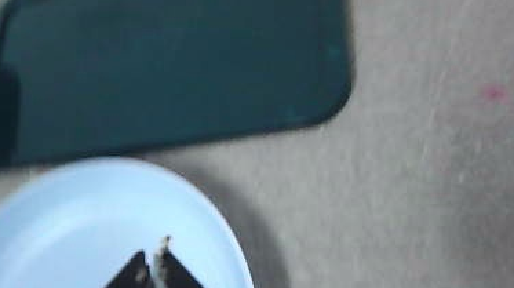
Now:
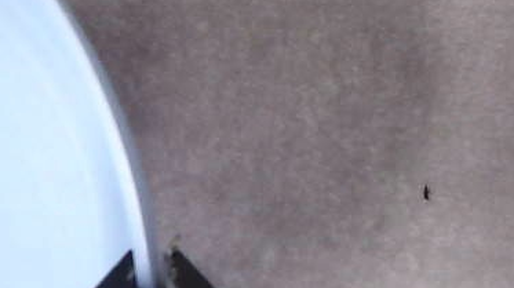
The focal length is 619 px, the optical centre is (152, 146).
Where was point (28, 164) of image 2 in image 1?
out of view
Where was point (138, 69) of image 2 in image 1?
hidden
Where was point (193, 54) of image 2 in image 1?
hidden
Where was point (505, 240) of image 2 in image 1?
out of view
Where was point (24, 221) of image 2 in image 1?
out of view
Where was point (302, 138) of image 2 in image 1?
out of view
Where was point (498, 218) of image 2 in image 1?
out of view
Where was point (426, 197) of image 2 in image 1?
out of view
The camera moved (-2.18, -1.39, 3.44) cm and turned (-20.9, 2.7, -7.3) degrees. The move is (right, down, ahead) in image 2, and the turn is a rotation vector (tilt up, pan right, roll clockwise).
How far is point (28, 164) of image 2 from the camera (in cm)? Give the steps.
Same point in image 1: out of view, so can't triangulate
Estimated depth: about 16.3 cm
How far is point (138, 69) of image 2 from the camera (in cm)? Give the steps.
Same point in image 1: hidden, so can't triangulate
Estimated depth: about 31.0 cm
